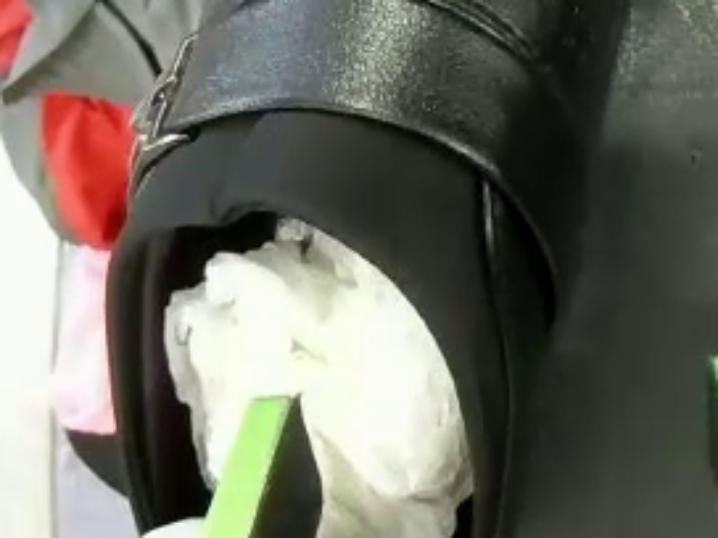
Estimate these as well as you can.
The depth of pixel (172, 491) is 7.1 inches.
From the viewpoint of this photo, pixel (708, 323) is 8.1 inches away.
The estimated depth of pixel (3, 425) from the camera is 61.0 inches.
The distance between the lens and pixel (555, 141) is 5.8 inches.
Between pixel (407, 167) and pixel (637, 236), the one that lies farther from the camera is pixel (637, 236).
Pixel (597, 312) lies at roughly 8.5 inches from the camera.
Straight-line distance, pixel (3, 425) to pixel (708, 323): 60.2 inches.
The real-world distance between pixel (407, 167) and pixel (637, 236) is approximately 3.7 inches.
